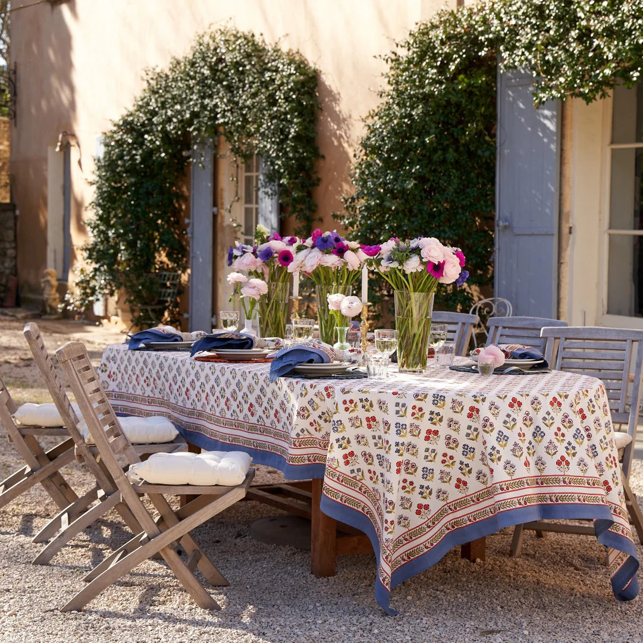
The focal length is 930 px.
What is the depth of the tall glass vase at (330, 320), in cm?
406.6
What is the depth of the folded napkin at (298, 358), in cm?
341.0
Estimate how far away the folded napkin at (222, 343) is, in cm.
395.9
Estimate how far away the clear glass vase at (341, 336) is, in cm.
385.7
